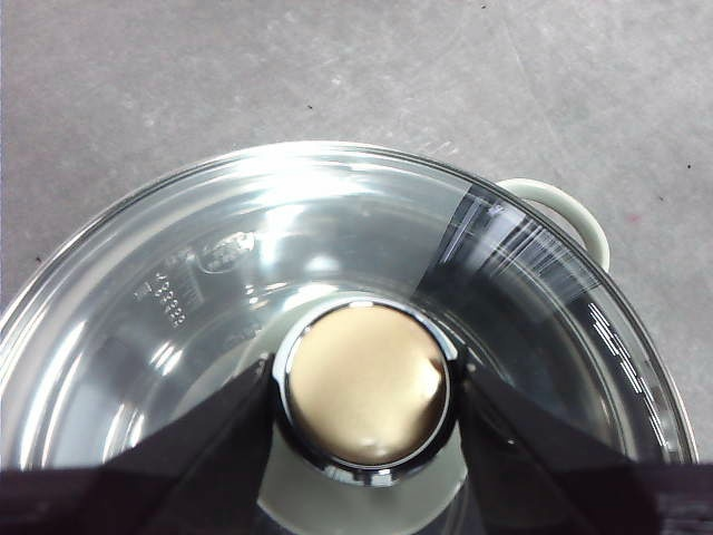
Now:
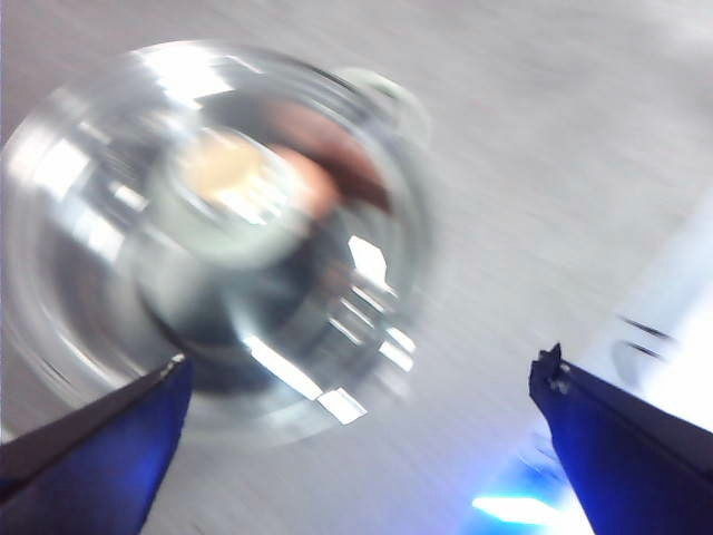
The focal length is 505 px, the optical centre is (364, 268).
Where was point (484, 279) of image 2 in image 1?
hidden
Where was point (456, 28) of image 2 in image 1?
[597, 127]
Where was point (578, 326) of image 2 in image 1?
out of view
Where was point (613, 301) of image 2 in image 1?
out of view
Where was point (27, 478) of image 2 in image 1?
on the gripper
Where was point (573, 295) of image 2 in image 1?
out of view
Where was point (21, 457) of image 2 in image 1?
on the gripper
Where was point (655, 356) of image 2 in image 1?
out of view
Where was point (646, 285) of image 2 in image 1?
out of view
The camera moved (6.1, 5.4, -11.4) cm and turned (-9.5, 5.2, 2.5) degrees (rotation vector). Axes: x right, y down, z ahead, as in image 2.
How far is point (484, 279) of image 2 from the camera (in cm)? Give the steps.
Same point in image 1: hidden, so can't triangulate
Depth by eye ~ 47.2 cm
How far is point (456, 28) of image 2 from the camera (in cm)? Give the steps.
Same point in image 1: (597, 127)
Lens distortion: small
With the camera's turn undone = (597, 127) rotated by (9.5, -5.2, -2.5) degrees = (548, 29)
Disparity in x = 548 - 456 = 92 px
Pixels from centre = 548 - 364 = 184 px
Depth = (focal length * move right - pixels from centre * move ahead) / disparity = (505 * 6.1 - 184 * (-11.4)) / 92 = (3080.5 - (-2097.6)) / 92 = 5178.1 / 92 = 56.3 cm
